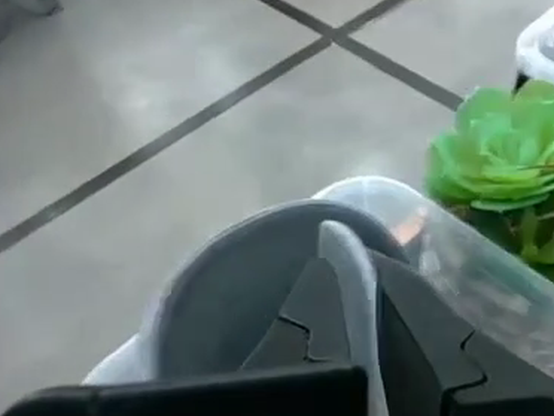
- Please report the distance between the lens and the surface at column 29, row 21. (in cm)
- Estimated at 242 centimeters.
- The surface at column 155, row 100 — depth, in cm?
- The camera is 189 centimeters from the surface at column 155, row 100.
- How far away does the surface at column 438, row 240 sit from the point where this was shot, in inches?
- It's 9 inches away.
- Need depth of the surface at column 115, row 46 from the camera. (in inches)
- Maybe 85 inches.
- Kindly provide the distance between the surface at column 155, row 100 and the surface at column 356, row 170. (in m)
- Roughly 0.86 meters in a straight line.
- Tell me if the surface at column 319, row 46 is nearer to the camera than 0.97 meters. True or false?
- False
